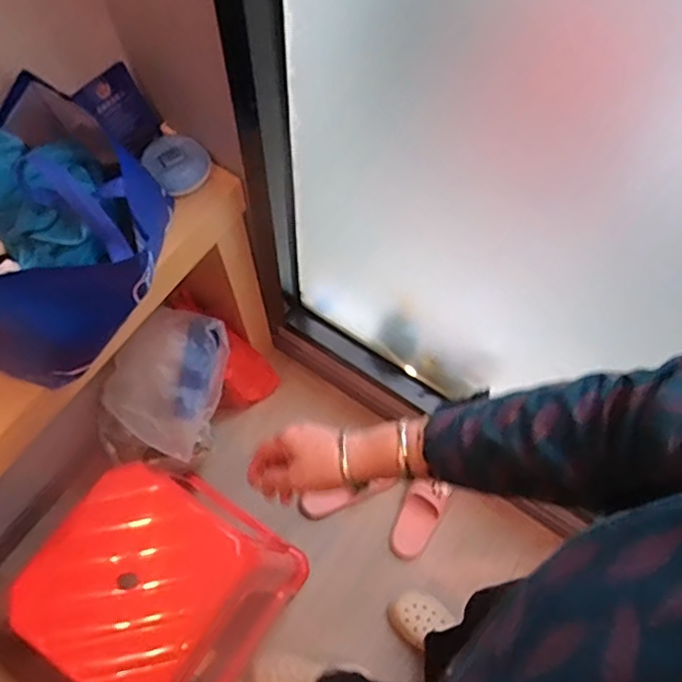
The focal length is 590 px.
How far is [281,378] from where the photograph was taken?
4.203 ft

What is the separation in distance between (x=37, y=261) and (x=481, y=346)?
631 millimetres

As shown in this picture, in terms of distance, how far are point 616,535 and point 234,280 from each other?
2.783 feet

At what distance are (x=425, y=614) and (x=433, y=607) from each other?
21 millimetres

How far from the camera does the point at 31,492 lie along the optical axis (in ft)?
3.45

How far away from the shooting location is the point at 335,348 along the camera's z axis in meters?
1.19

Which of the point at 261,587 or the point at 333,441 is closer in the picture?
the point at 333,441

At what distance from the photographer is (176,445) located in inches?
42.21

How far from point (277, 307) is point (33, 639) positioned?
0.67 m

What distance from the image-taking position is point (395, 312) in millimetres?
1015

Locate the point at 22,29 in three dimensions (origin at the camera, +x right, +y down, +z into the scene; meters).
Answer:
(-0.355, -0.347, 0.657)

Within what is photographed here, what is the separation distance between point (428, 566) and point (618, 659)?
1.02 m

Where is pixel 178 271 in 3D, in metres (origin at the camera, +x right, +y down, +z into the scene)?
(-0.253, -0.109, 0.923)

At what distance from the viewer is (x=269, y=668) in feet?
3.50

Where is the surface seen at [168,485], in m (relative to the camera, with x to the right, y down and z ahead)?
(-0.273, 0.228, 0.931)

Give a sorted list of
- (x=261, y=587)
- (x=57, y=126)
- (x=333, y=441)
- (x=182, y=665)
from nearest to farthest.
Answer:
(x=333, y=441), (x=57, y=126), (x=182, y=665), (x=261, y=587)

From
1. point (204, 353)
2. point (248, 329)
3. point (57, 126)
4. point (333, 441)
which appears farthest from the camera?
point (248, 329)

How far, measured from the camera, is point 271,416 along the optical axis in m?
1.28

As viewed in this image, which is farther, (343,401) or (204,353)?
(343,401)

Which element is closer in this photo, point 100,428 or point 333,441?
point 333,441

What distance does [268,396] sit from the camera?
1276 mm

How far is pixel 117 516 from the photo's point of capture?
89.3 centimetres

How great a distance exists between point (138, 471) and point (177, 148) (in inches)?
19.35
